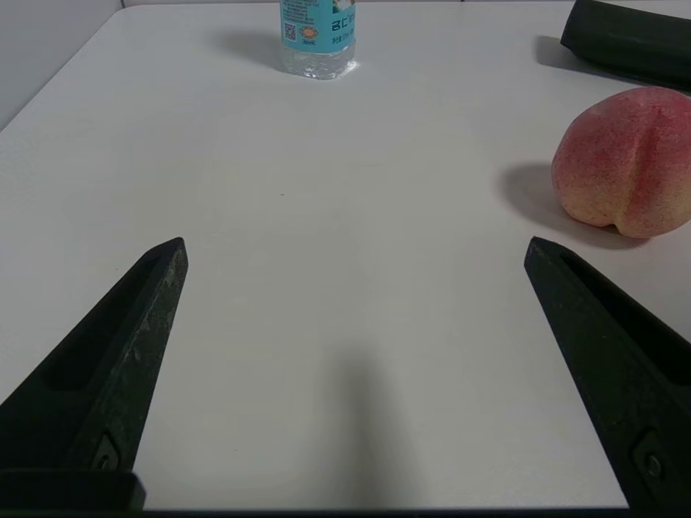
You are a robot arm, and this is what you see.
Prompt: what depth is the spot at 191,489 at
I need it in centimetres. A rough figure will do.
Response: 20 cm

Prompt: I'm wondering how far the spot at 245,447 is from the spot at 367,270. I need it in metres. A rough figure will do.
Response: 0.12 m

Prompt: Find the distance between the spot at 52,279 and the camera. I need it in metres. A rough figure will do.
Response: 0.27 m

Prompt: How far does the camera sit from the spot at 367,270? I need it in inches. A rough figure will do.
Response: 11 in

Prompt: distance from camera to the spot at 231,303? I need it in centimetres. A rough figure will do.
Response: 27 cm

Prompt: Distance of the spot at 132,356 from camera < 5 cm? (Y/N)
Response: N

